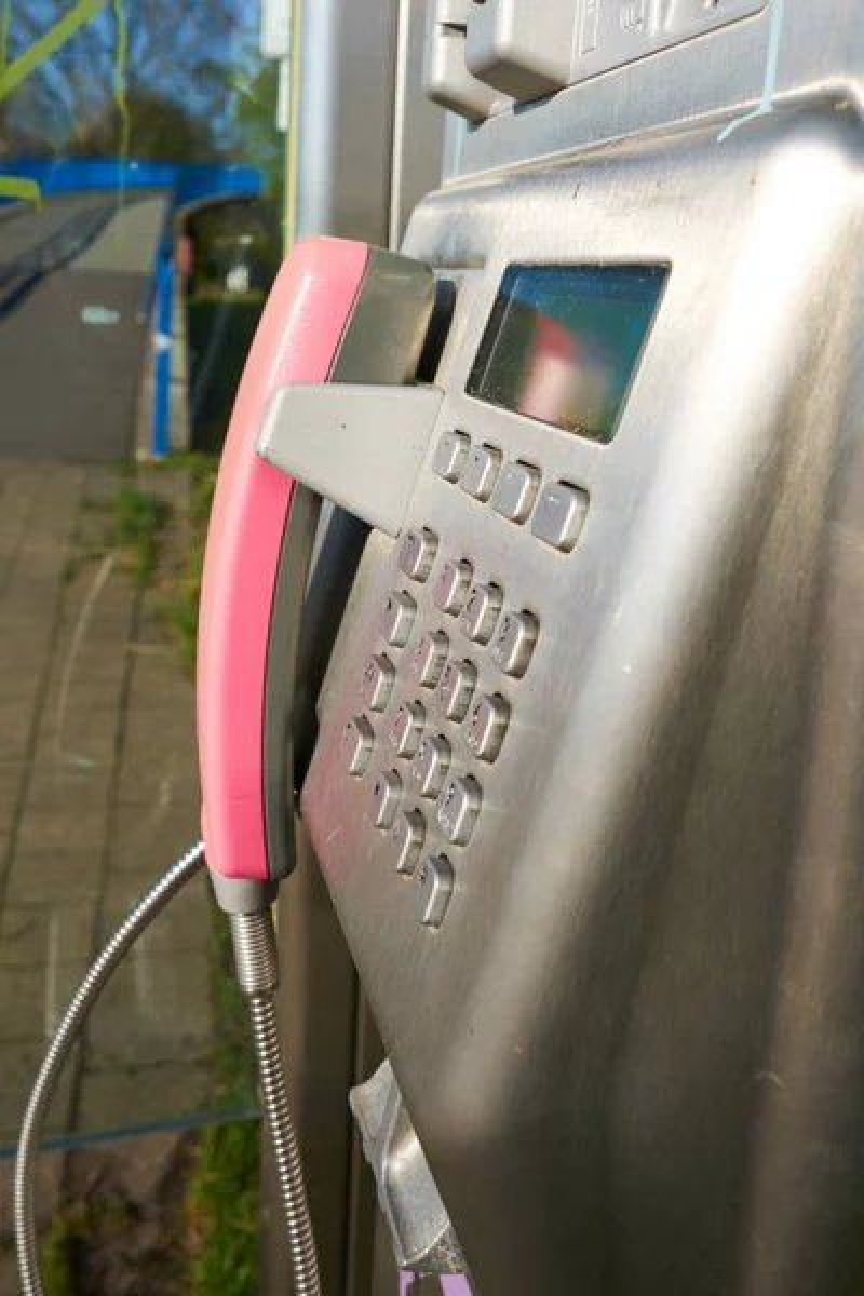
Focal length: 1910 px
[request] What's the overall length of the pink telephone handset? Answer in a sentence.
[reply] That's around 0.213 meters.
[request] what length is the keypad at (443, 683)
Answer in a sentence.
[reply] It measures roughly 0.127 meters.
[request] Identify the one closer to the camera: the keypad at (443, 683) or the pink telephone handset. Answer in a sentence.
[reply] The nearer one is the keypad.
